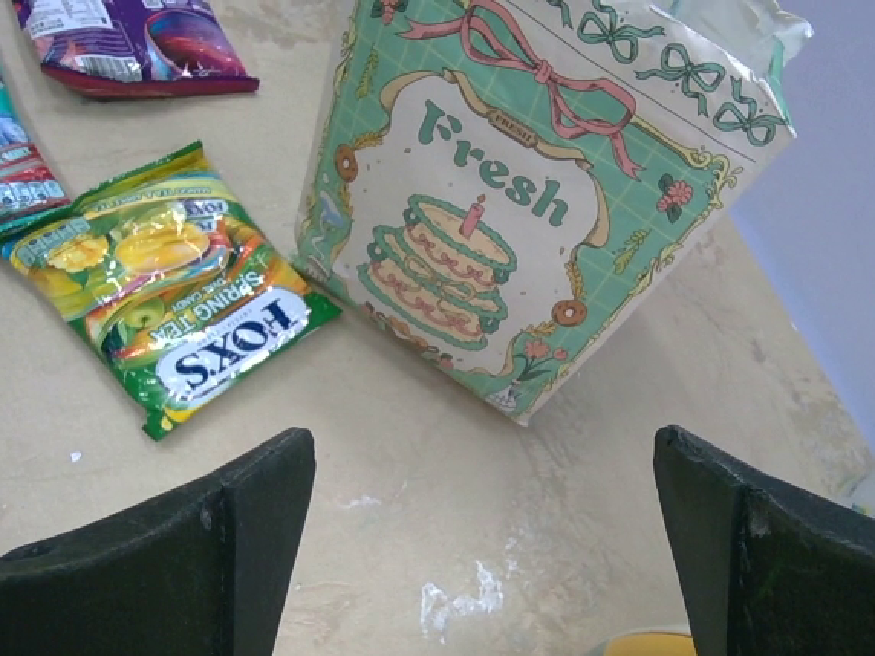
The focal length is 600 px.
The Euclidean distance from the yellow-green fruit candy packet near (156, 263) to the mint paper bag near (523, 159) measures 23.3 cm.
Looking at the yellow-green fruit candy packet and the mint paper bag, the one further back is the yellow-green fruit candy packet.
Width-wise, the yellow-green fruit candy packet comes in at 12.5 cm.
